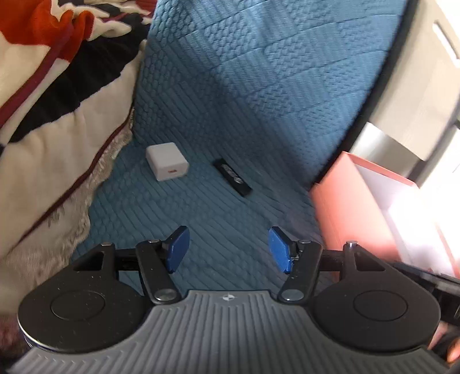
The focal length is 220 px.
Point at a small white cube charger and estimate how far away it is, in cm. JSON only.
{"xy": [167, 162], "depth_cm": 28.1}
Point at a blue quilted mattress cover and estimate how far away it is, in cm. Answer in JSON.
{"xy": [230, 115], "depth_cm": 31.6}
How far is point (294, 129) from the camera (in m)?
0.318
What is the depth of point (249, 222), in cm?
28.2
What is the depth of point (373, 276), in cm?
6.0
